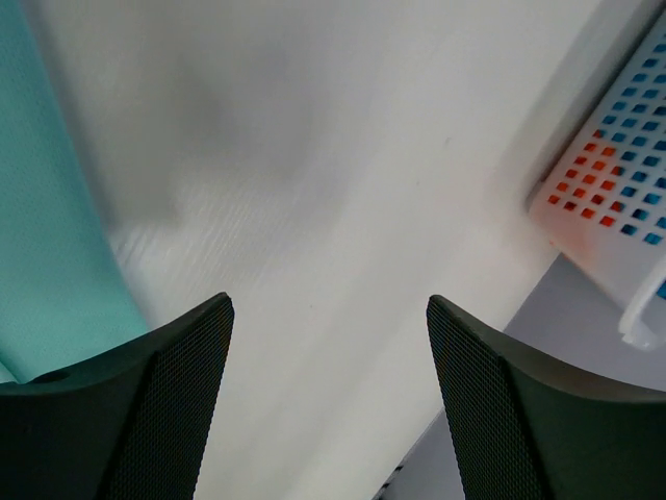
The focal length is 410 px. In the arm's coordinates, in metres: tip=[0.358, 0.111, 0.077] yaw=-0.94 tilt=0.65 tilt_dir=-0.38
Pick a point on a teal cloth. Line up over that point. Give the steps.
Teal cloth: pixel (68, 307)
Spot straight below the gripper: (259, 231)
Offset right in the picture ≈ -0.084 m
Offset up in the picture ≈ -0.012 m
Picture right, in the arm's axes = (cos(yaw), sin(yaw)) = (cos(-0.94), sin(-0.94)) = (0.590, -0.808)
Picture up, in the arm's axes = (-sin(yaw), cos(yaw)) = (0.808, 0.590)
Move = offset right × picture right + offset up × picture up = -0.084 × (0.590, -0.808) + (-0.012) × (0.808, 0.590) = (-0.059, 0.061) m
Goal = tip + move = (0.358, 0.111) + (-0.059, 0.061) = (0.299, 0.172) m
Length of the move = √((-0.059)² + 0.061²) = 0.085 m
Lined up before the move (within 0.02 m)? 0.085 ≥ 0.02, so no
